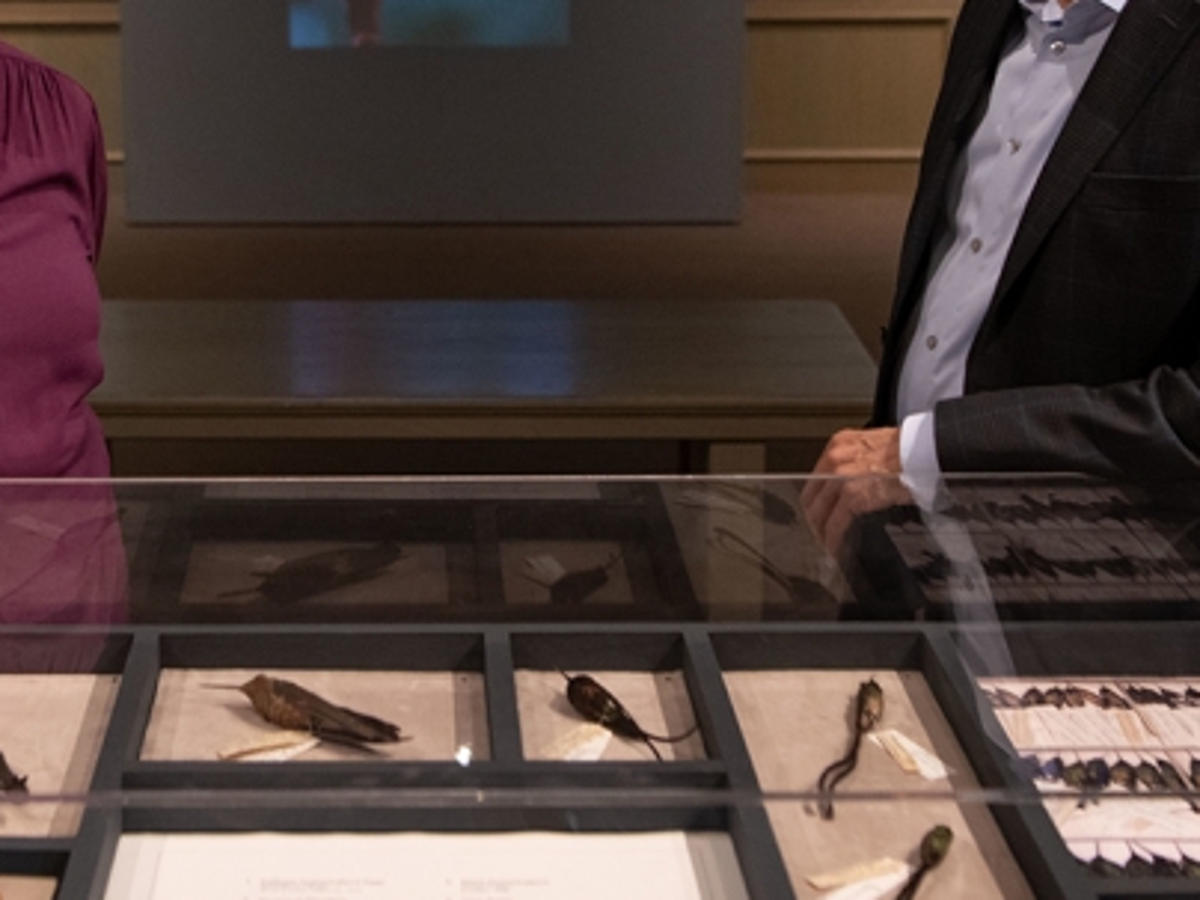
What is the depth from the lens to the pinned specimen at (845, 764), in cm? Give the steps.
Edges: (879, 681), (819, 815)
Actual span across the view: about 11.3 cm
Span in the image = sqrt((879 - 819)^2 + (815 - 681)^2) = 147 px
Focal length: about 2270 px
Depth = focal length * actual span / span in the image = 2270 * 11.3 / 147 = 174.5 cm
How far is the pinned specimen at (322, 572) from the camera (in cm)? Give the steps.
Edges: (223, 597), (400, 546)
Actual span across the view: about 16.1 cm
Span in the image = sqrt((400 - 223)^2 + (597 - 546)^2) = 184 px
Depth = focal length * actual span / span in the image = 2270 * 16.1 / 184 = 198.6 cm
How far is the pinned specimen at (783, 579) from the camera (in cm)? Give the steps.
Edges: (714, 534), (837, 607)
Actual span across the view: about 12.5 cm
Span in the image = sqrt((837 - 714)^2 + (607 - 534)^2) = 143 px
Depth = focal length * actual span / span in the image = 2270 * 12.5 / 143 = 198.4 cm
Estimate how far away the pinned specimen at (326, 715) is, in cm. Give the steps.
Edges: (241, 683), (389, 744)
Actual span across the view: about 12.3 cm
Span in the image = sqrt((389 - 241)^2 + (744 - 683)^2) = 160 px
Depth = focal length * actual span / span in the image = 2270 * 12.3 / 160 = 174.5 cm
